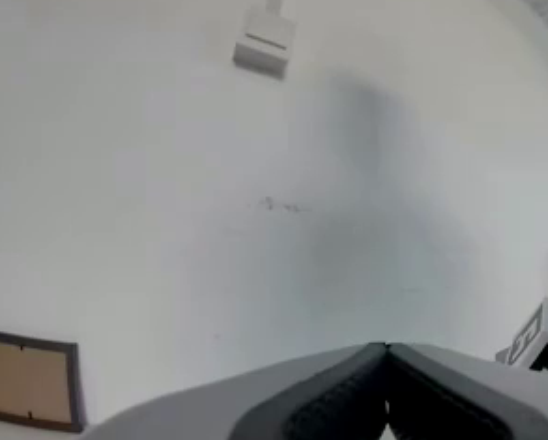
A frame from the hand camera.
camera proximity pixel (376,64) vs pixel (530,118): Pixel (376,64).
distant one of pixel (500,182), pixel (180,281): Pixel (500,182).
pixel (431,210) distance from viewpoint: 54.0 cm.
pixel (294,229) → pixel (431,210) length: 31.3 cm.
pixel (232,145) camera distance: 45.3 cm.
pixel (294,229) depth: 45.9 cm.
